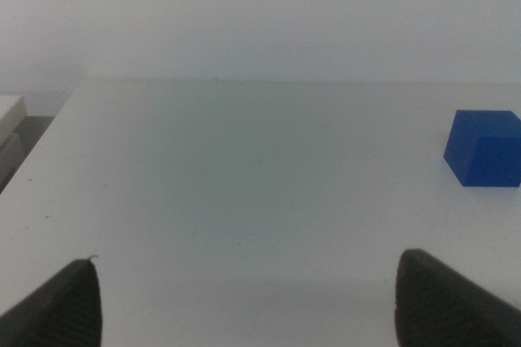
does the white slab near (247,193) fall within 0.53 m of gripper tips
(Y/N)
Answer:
Y
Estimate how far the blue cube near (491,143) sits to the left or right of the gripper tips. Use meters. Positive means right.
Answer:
0.210
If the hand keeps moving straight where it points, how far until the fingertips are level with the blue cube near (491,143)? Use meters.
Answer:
0.281
